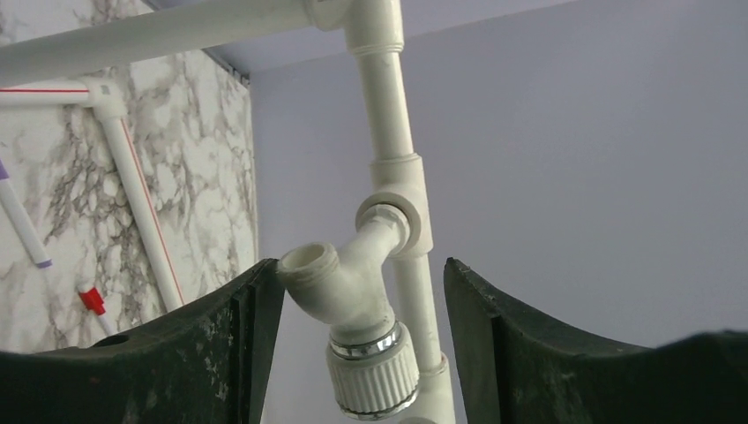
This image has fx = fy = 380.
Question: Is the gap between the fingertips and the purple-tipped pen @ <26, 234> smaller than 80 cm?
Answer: yes

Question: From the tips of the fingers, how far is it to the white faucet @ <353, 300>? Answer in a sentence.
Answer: That's about 1.7 cm.

